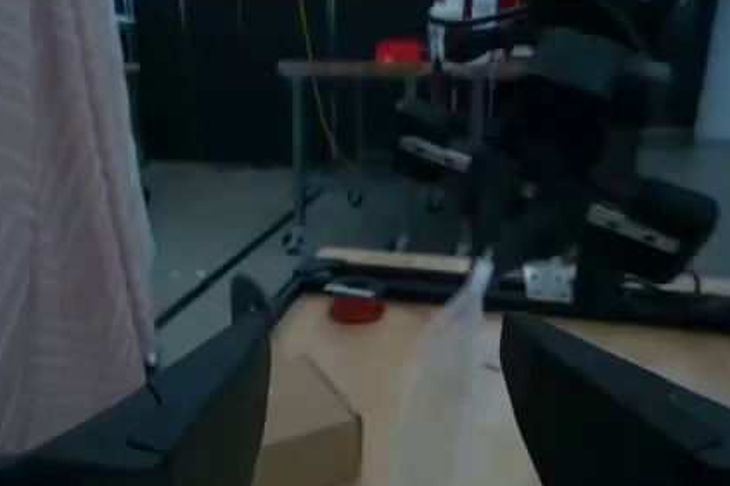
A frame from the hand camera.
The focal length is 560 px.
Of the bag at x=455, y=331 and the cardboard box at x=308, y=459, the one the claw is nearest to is the bag.
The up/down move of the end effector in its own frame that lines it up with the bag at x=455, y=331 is 0.083 m down.
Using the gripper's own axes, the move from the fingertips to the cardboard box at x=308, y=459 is 0.030 m to the left, 0.215 m down and 0.210 m forward.
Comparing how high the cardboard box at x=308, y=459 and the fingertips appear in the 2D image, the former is lower.
